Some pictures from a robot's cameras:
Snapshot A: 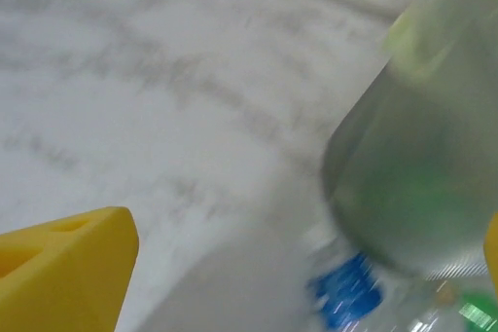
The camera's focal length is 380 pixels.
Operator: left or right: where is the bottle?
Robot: Right
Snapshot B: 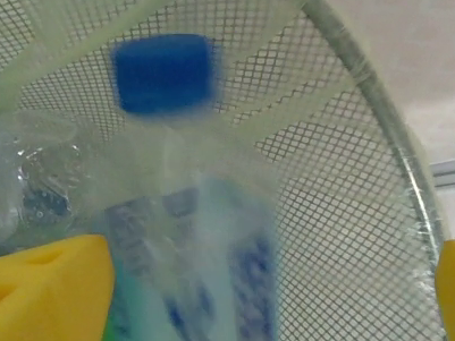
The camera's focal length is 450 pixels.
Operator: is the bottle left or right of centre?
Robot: Left
